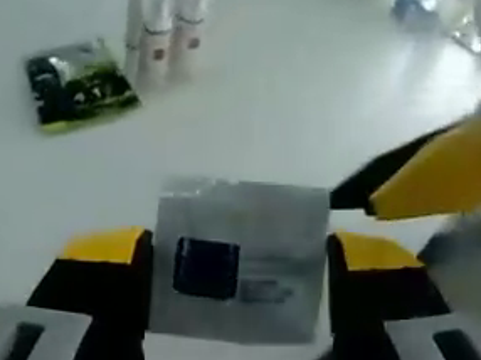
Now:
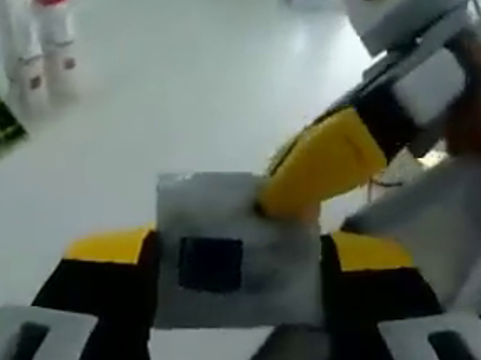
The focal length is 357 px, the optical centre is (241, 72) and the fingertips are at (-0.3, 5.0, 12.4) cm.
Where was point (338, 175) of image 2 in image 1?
[465, 190]
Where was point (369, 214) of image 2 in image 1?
[456, 235]
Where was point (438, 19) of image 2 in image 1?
out of view
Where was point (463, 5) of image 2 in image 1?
out of view
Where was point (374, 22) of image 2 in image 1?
out of view
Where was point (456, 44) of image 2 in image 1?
out of view
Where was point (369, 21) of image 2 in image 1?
out of view
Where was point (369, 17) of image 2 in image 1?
out of view
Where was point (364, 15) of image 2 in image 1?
out of view
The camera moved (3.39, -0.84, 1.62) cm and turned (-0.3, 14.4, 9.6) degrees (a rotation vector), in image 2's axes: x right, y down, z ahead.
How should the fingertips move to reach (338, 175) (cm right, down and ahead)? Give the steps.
Match in image 1: (465, 190)
Lens distortion: too large to triangulate
Depth ≈ 12.0 cm
Right of the camera ≈ 3.5 cm
Down from the camera ≈ 3.7 cm
Offset = (right, down, depth) − fingertips = (3.5, 3.7, 12.0) − (-0.3, 5.0, 12.4) = (3.8, -1.3, -0.4) cm
Is that point where the fingertips would close? maybe
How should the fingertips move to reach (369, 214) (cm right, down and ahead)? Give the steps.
Match in image 1: (456, 235)
Lens distortion: too large to triangulate
Depth ≈ 32.8 cm
Right of the camera ≈ 13.1 cm
Down from the camera ≈ 14.6 cm
Offset = (right, down, depth) − fingertips = (13.1, 14.6, 32.8) − (-0.3, 5.0, 12.4) = (13.4, 9.6, 20.4) cm
Is that point where the fingertips would close? no
